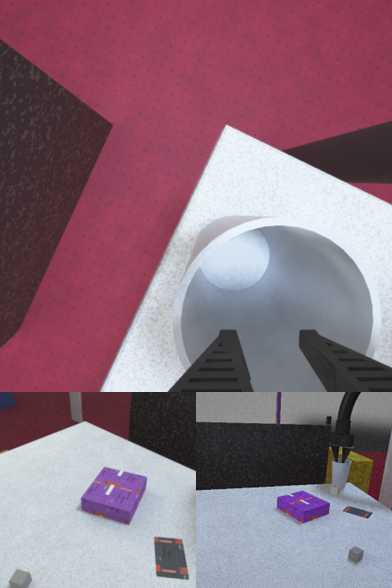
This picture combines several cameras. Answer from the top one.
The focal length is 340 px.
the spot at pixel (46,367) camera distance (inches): 42.1
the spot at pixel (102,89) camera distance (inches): 40.5
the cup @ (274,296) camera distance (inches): 8.0
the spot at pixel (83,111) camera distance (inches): 29.4
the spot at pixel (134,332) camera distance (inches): 9.3
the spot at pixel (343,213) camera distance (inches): 9.3
